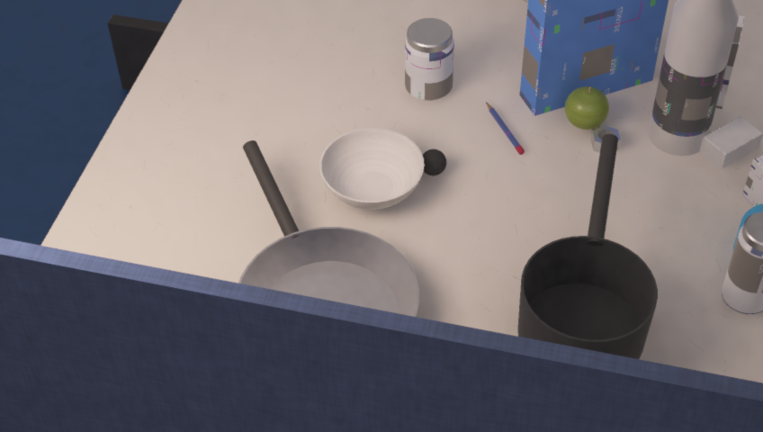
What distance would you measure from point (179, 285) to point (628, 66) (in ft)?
3.10

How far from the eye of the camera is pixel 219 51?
78.19 inches

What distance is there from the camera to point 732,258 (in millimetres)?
1570

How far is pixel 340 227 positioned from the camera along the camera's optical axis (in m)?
1.67

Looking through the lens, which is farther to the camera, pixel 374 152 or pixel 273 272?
pixel 374 152

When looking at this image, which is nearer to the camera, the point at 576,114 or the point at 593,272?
the point at 593,272

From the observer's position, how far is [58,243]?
5.619 ft

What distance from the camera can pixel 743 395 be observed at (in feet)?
3.59

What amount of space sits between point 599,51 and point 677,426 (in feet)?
2.66

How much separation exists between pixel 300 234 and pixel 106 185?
32.7 centimetres

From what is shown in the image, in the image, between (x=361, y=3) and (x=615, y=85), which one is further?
(x=361, y=3)

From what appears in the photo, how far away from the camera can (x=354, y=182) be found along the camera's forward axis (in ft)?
5.83

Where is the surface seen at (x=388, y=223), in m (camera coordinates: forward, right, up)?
(1.728, 0.010, -0.011)

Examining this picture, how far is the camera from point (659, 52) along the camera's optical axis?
196.8 centimetres

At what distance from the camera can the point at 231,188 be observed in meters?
1.78

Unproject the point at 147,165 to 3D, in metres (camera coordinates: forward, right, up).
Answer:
(1.814, -0.349, 0.076)

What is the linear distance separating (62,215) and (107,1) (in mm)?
1971
